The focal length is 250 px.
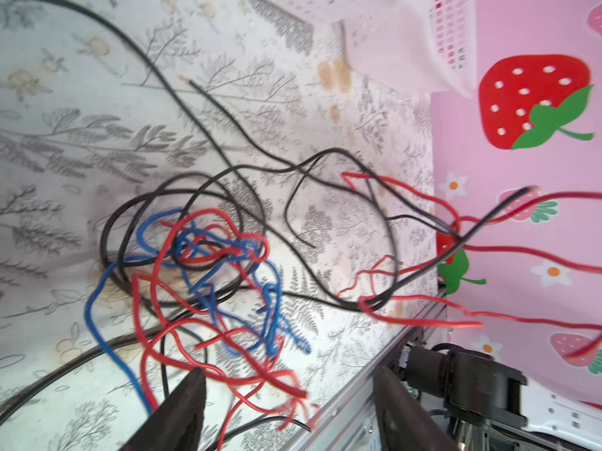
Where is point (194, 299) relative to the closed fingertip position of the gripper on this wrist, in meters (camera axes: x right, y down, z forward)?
(-0.072, -0.005, 0.084)

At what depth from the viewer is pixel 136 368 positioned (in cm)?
14.7

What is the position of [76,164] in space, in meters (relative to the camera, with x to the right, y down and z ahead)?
(-0.120, -0.031, 0.131)

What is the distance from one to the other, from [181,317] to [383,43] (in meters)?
0.317

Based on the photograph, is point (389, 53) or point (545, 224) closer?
point (389, 53)

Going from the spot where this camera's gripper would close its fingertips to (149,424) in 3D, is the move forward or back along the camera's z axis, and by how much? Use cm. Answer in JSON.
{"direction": "back", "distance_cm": 2.9}

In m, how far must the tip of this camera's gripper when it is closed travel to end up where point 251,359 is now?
0.112

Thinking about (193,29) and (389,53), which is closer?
(193,29)

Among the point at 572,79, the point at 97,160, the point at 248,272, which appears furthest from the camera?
the point at 572,79

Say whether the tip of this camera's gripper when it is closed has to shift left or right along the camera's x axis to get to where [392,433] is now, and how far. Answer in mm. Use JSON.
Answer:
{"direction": "right", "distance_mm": 35}

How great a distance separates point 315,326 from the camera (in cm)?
27.4

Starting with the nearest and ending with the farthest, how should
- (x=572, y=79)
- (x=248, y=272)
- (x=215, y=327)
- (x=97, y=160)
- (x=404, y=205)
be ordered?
(x=97, y=160) < (x=215, y=327) < (x=248, y=272) < (x=404, y=205) < (x=572, y=79)

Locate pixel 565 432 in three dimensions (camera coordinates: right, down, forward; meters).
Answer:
(0.331, 0.243, 0.318)

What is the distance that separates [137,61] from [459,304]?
76.6 centimetres

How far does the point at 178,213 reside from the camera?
171 mm

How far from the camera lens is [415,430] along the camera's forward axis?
67 millimetres

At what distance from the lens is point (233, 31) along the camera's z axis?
0.208 m

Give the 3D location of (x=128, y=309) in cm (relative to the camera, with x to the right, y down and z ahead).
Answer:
(-10.3, 4.7, 14.6)

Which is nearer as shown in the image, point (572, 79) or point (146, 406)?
point (146, 406)

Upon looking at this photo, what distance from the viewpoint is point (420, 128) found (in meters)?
0.551

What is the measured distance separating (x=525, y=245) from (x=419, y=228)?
0.801 feet

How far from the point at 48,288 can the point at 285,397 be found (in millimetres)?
205

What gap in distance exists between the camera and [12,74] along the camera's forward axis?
0.381 ft

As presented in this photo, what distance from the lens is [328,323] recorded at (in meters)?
0.293

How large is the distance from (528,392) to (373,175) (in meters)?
0.341

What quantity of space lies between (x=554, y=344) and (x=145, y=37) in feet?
2.669

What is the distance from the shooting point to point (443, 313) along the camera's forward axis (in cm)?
65.1
